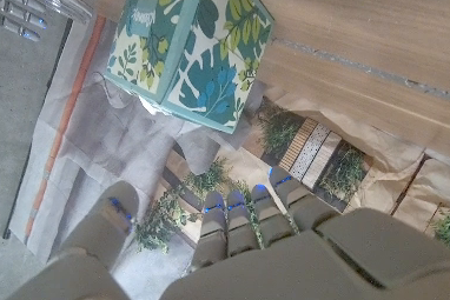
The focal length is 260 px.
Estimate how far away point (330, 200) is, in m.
0.549
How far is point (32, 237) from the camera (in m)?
0.973
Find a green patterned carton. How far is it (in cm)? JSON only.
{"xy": [196, 22], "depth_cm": 22.2}
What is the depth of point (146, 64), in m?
0.241
